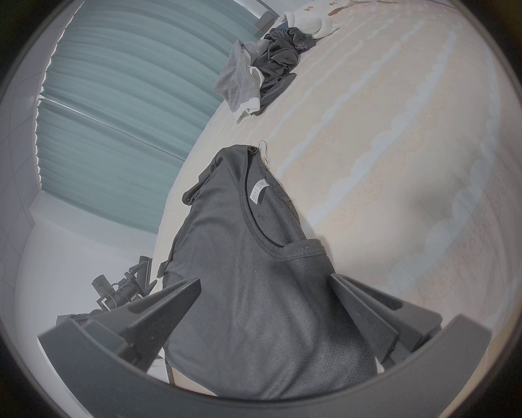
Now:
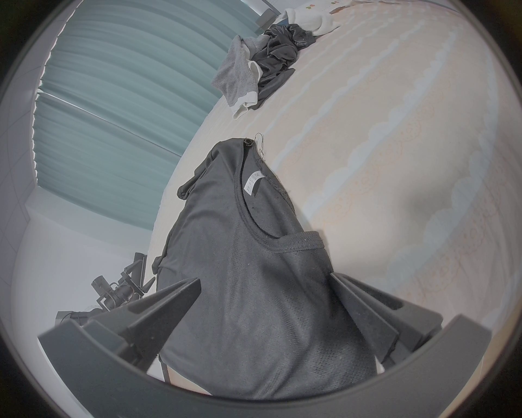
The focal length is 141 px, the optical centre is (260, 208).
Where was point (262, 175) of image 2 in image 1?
[266, 184]
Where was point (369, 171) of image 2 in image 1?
[371, 181]
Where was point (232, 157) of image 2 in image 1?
[236, 164]
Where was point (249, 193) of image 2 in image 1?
[255, 201]
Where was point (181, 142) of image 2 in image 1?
[185, 147]
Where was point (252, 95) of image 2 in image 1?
[254, 101]
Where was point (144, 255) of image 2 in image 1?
[149, 259]
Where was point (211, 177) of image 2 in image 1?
[216, 183]
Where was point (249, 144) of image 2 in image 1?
[254, 152]
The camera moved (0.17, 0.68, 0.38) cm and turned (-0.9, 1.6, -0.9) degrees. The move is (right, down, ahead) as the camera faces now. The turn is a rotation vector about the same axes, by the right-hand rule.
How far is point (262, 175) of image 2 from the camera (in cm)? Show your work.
Match in image 1: (266, 184)
Lens distortion: small
Corrected for the turn = (266, 184) rotated by (0.9, -1.6, 0.9) degrees = (262, 182)
Parallax in y = 182 - 175 = 7 px, too small to triangulate
Estimated depth: about 16.2 cm
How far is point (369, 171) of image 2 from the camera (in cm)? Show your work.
Match in image 1: (371, 181)
Lens distortion: too large to triangulate
Estimated depth: about 8.6 cm
